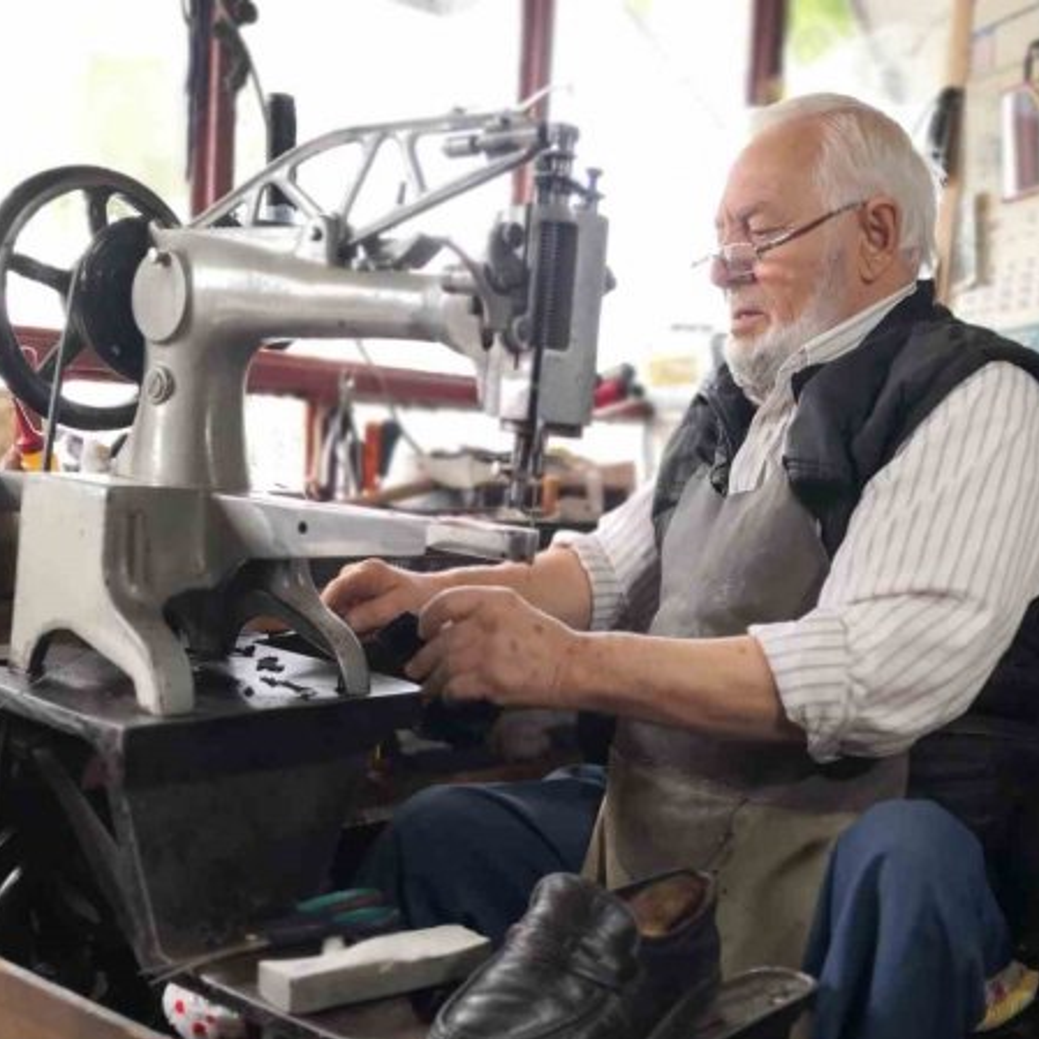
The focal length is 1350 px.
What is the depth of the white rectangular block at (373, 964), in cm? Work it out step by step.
Endpoints: (259, 996), (490, 945)
Actual span ≈ 16.4 cm
Apparent span = √((490 − 259)² + (996 − 945)²) = 237 px
Distance = focal length × actual span ÷ apparent span = 1350 × 16.4 ÷ 237 = 93.4 cm
